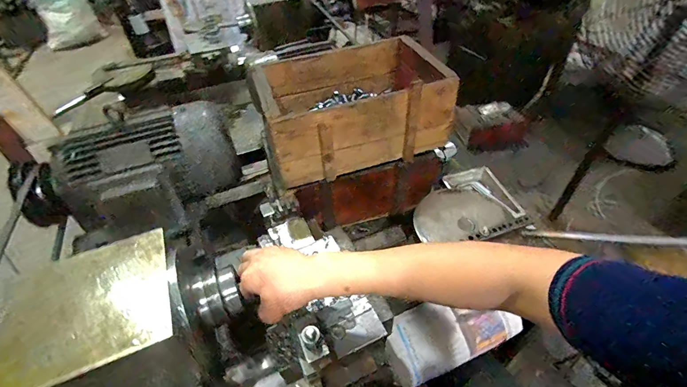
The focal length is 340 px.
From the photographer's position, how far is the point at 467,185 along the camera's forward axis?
2.851 feet

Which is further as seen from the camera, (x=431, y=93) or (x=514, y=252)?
(x=431, y=93)

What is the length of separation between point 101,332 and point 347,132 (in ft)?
1.483

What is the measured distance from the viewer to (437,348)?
1.947 ft

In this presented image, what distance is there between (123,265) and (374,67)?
630mm

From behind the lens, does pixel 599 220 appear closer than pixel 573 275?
No

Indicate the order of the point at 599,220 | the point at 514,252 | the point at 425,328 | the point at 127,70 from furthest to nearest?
the point at 599,220 > the point at 127,70 > the point at 425,328 > the point at 514,252

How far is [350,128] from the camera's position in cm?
62.0

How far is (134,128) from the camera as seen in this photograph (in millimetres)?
631

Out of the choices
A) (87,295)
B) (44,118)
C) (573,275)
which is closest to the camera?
(573,275)

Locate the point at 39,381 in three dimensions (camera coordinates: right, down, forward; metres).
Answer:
(-0.277, 0.171, 0.310)

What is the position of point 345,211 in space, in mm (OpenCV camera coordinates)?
(6, 43, 794)

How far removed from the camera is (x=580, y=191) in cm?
159.6

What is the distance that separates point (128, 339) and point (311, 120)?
1.302 ft

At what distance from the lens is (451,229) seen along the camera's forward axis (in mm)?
623

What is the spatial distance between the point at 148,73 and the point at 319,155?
0.905m

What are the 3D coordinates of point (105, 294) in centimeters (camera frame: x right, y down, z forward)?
(-26.5, 11.3, 38.0)

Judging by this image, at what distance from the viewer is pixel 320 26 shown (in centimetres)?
128.2

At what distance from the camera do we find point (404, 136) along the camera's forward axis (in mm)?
663

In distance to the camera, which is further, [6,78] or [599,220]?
[599,220]

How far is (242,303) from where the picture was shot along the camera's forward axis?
1.439ft

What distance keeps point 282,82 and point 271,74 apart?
3.0 cm

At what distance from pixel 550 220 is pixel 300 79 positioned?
152.6 centimetres
